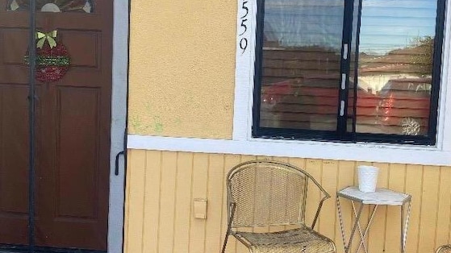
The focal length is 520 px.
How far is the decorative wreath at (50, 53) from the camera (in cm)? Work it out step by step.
Endpoints: (52, 30), (52, 82)
Physical size ≈ 33.6 cm
Size in the image = 82 - 30 = 52 px
Depth = focal length * physical size / size in the image = 520 * 33.6 / 52 = 336.0 cm
